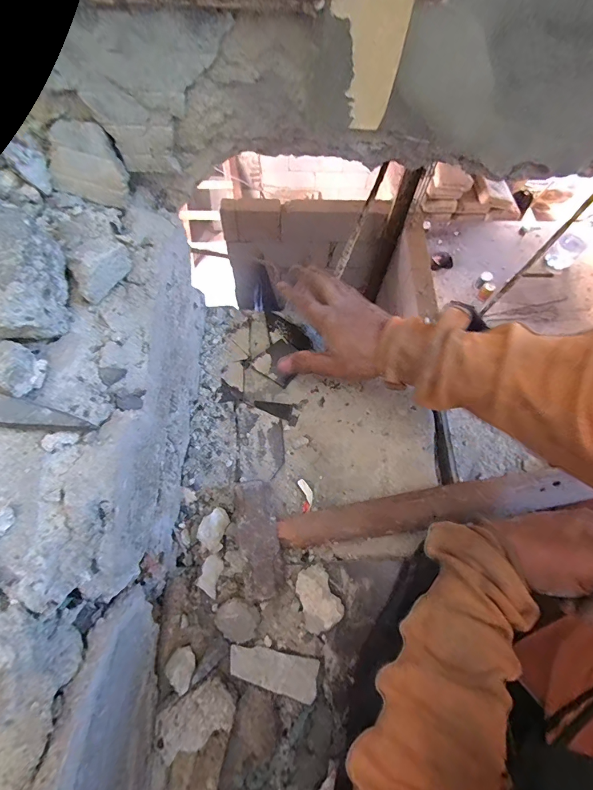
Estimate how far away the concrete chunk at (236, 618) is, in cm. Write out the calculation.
Endpoints: (236, 598), (237, 644)
Actual size: about 4.0 cm
Apparent size = sqrt((237 - 236)^2 + (644 - 598)^2) = 46 px
Focal length: about 360 px
Depth = focal length * actual size / apparent size = 360 * 4.0 / 46 = 31.3 cm
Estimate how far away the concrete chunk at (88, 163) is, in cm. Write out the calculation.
Endpoints: (89, 121), (90, 201)
Actual size: about 5.8 cm
Apparent size = sqrt((90 - 89)^2 + (201 - 121)^2) = 80 px
Depth = focal length * actual size / apparent size = 360 * 5.8 / 80 = 26.1 cm
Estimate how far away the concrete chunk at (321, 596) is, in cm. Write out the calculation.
Endpoints: (301, 569), (331, 629)
Actual size: about 6.0 cm
Apparent size = sqrt((331 - 301)^2 + (629 - 569)^2) = 67 px
Depth = focal length * actual size / apparent size = 360 * 6.0 / 67 = 32.2 cm
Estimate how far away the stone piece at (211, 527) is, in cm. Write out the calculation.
Endpoints: (219, 507), (206, 550)
Actual size: about 4.2 cm
Apparent size = sqrt((219 - 206)^2 + (550 - 507)^2) = 45 px
Depth = focal length * actual size / apparent size = 360 * 4.2 / 45 = 33.6 cm
